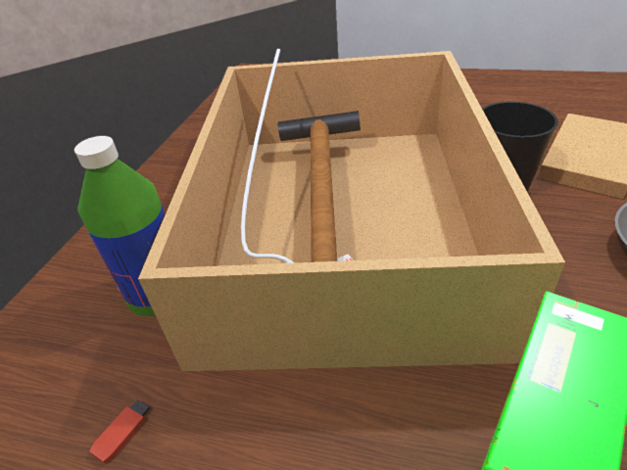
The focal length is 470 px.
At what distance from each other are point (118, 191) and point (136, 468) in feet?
0.717

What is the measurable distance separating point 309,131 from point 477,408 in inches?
15.90

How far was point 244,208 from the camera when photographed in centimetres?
45.5

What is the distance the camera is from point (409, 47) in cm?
128.8

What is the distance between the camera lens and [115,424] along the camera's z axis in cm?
37.6

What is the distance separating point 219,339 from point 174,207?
4.71 inches

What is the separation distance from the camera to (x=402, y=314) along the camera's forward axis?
358 millimetres

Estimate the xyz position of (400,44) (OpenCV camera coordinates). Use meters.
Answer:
(0.240, -0.527, 1.290)

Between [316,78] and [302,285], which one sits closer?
[302,285]

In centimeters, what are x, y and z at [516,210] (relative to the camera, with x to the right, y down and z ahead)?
(16.4, -2.0, 37.6)

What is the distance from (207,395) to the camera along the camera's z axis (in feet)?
1.305

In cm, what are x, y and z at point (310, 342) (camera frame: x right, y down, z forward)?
(-0.3, 8.8, 38.4)

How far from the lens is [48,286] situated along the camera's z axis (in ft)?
1.689

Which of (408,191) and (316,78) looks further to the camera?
(316,78)

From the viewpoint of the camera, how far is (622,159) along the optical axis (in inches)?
22.48

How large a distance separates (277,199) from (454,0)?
899 millimetres

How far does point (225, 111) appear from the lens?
576 millimetres

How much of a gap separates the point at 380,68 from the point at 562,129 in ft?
0.858

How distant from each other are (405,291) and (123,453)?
0.253 meters

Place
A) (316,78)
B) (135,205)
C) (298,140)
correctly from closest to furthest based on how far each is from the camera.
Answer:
(135,205)
(316,78)
(298,140)

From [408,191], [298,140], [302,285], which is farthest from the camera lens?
[298,140]

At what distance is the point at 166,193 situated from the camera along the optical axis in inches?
24.95
